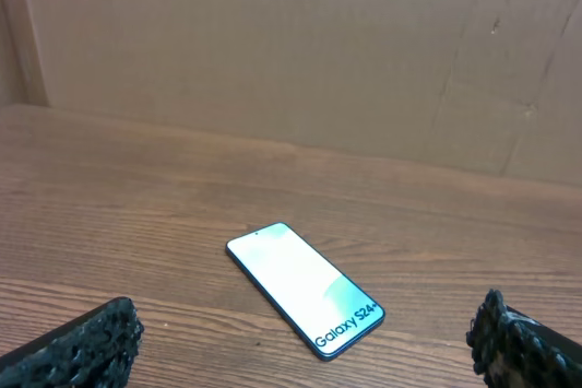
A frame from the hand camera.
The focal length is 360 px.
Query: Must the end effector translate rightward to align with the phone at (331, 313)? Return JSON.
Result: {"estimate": true}
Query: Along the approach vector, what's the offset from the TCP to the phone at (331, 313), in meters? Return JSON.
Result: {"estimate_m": 0.15}
